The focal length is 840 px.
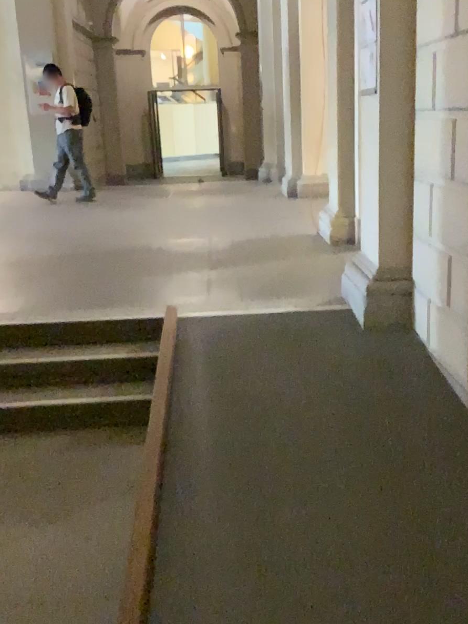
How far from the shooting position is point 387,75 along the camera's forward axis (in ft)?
14.7

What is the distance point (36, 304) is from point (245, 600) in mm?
2999

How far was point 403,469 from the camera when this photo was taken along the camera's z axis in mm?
2954

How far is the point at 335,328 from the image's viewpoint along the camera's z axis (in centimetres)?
437

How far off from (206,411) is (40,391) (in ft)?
4.25

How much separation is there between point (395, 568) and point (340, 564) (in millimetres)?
162

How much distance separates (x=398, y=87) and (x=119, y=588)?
2857 mm

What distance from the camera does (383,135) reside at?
451cm

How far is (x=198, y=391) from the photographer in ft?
12.1

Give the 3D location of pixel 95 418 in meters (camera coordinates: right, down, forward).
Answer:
(-0.70, 0.54, 4.27)

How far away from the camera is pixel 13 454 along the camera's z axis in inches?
154

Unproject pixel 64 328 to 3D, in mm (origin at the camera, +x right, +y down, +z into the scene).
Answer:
(-935, 92, 4698)

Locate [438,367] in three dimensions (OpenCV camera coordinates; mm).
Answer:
(925, 251, 3758)

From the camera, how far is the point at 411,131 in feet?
13.8

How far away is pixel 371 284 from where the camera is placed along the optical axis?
4.59 m

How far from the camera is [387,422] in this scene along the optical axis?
3315 millimetres
